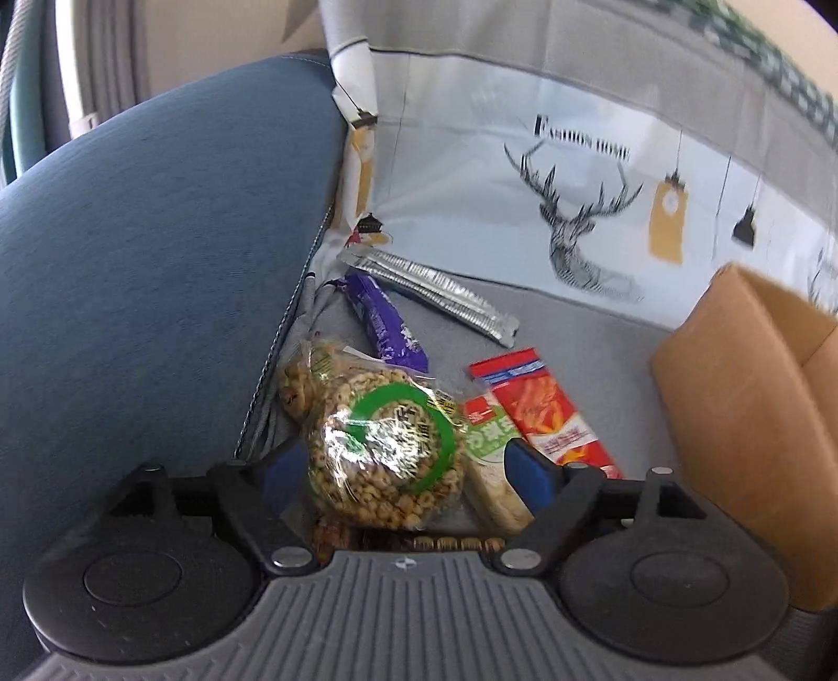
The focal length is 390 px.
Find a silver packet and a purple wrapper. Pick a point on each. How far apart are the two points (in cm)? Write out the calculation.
Silver packet: pixel (429, 284), depth ≈ 32.6 cm
Purple wrapper: pixel (397, 346), depth ≈ 26.2 cm
Offset across the image ≈ 5.8 cm
Depth offset = 32.6 - 26.2 = 6.4 cm
Distance = √(offset across the image² + depth offset²) = √(5.8² + 6.4²) = 8.6 cm
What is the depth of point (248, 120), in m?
0.202
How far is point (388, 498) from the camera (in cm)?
18.1
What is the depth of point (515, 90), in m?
0.372
